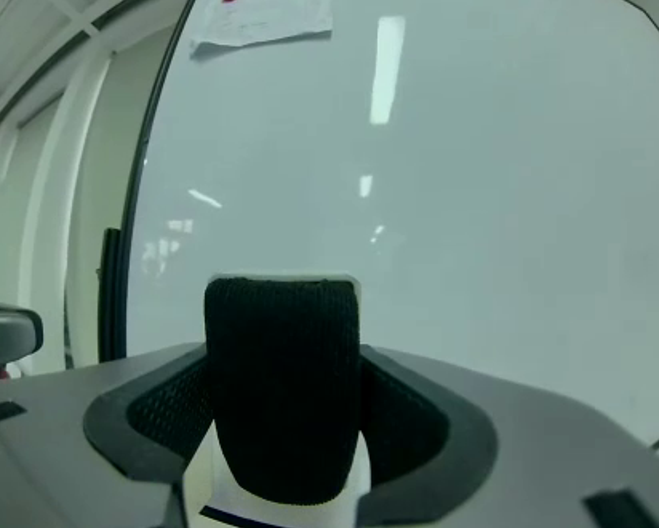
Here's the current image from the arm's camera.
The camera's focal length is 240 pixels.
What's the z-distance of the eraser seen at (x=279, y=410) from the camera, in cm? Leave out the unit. 8.4
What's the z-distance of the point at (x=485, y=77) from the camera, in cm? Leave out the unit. 19.6
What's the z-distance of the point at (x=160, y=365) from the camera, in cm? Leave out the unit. 7.5
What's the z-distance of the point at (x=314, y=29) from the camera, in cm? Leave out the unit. 21.0
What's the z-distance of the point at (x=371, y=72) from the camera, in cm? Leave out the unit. 20.3
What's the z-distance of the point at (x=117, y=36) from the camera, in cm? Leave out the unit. 78.7
